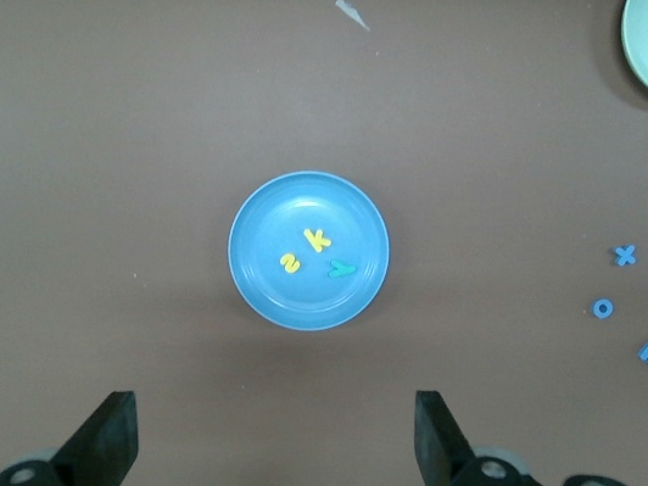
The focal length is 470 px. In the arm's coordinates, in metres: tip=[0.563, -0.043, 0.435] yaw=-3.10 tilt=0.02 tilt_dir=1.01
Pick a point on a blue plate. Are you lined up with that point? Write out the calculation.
Blue plate: at (309, 243)
Where the gripper would land: (303, 236)
Gap right in the picture ≈ 0.009 m
Gap up in the picture ≈ -0.007 m
Picture right, in the arm's axes = (cos(yaw), sin(yaw)) = (cos(-3.10), sin(-3.10)) = (-0.999, -0.042)
Picture up, in the arm's axes = (-sin(yaw), cos(yaw)) = (0.042, -0.999)
Move = gap right × picture right + gap up × picture up = 0.009 × (-0.999, -0.042) + (-0.007) × (0.042, -0.999) = (-0.009, 0.007) m
New position = tip + move = (0.563, -0.043) + (-0.009, 0.007) = (0.554, -0.036) m
Distance to move = √((-0.009)² + 0.007²) = 0.011 m
Lined up (within 0.02 m)? 0.011 < 0.02, so yes
